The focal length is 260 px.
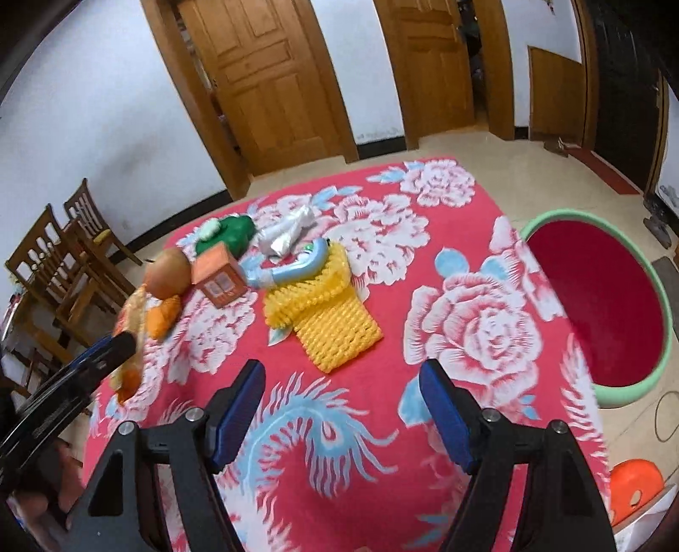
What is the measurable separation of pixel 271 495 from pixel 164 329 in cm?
21.8

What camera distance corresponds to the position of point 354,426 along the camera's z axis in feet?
0.52

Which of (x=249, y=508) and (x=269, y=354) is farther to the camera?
(x=269, y=354)

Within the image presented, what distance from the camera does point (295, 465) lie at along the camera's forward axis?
0.490 feet

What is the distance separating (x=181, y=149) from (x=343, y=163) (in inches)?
47.09

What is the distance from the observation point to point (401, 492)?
0.12 metres

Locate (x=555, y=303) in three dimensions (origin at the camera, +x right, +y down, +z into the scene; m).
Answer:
(0.183, 0.007, 0.167)

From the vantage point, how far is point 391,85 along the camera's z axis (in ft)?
4.11

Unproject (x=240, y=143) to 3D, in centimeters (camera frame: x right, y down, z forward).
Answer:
(-81.2, -123.3, 174.6)

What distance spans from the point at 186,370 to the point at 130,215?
234.4 centimetres

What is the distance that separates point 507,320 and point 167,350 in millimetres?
340

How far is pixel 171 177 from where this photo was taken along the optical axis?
1.53 m

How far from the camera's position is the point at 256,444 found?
0.538ft

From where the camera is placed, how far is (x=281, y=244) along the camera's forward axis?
27.6 centimetres

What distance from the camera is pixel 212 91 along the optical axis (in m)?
1.36

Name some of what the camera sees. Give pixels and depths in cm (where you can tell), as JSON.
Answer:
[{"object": "orange stool", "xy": [634, 488]}, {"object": "crumpled white plastic bag", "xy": [289, 231], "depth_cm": 28.3}, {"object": "orange carton", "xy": [218, 276], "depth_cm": 24.0}, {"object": "blue wrapper", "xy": [289, 267], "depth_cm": 21.1}, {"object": "yellow foam fruit net", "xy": [323, 314]}]

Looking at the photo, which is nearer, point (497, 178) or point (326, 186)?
point (326, 186)

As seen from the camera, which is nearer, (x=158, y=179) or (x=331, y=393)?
(x=331, y=393)
